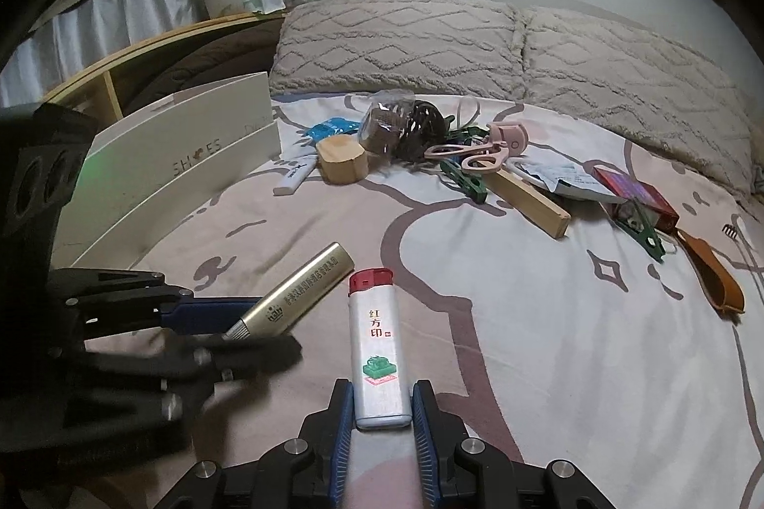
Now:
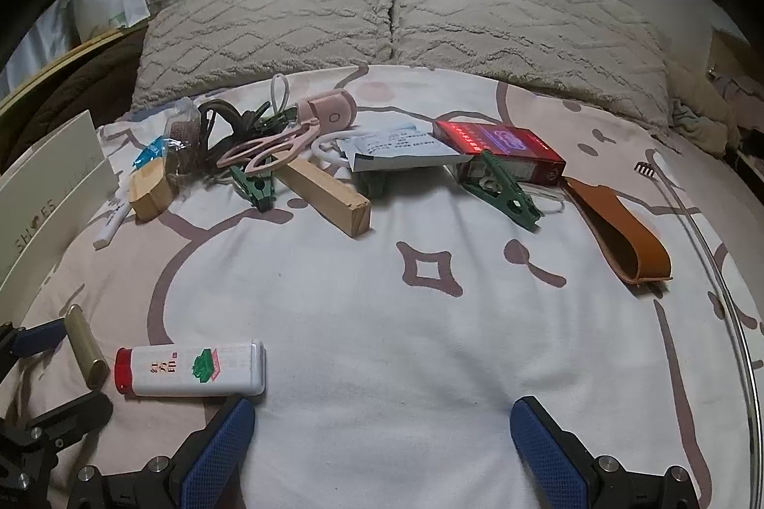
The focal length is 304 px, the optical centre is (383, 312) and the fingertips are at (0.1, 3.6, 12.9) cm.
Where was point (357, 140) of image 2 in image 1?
[536, 168]
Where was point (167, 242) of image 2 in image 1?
[387, 204]
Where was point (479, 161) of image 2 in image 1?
[627, 205]
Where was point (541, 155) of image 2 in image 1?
[664, 208]
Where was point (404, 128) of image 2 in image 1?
[568, 167]
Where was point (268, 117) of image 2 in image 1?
[453, 129]
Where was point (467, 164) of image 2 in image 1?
[619, 205]
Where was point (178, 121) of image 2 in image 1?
[384, 108]
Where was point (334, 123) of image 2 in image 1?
[514, 149]
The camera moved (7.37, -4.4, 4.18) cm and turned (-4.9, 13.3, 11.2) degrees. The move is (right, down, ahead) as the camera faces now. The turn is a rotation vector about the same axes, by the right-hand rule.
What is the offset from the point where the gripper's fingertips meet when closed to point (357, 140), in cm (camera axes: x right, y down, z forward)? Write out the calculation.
Same point in image 1: (536, 168)
Lens distortion: too large to triangulate
Estimated depth ≈ 18.2 cm
Right of the camera ≈ -1.8 cm
Down from the camera ≈ -11.7 cm
Offset = (right, down, depth) - fingertips = (-1.8, -11.7, 18.2) - (0.1, 3.6, 12.9) = (-1.9, -15.3, 5.3) cm
Is that point where the fingertips would close? no
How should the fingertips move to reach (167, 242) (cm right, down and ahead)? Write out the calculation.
Same point in image 1: (387, 204)
Lens distortion: too large to triangulate
Estimated depth ≈ 15.3 cm
Right of the camera ≈ -13.7 cm
Down from the camera ≈ -4.4 cm
Offset = (right, down, depth) - fingertips = (-13.7, -4.4, 15.3) - (0.1, 3.6, 12.9) = (-13.8, -8.0, 2.4) cm
Is that point where the fingertips would close? no
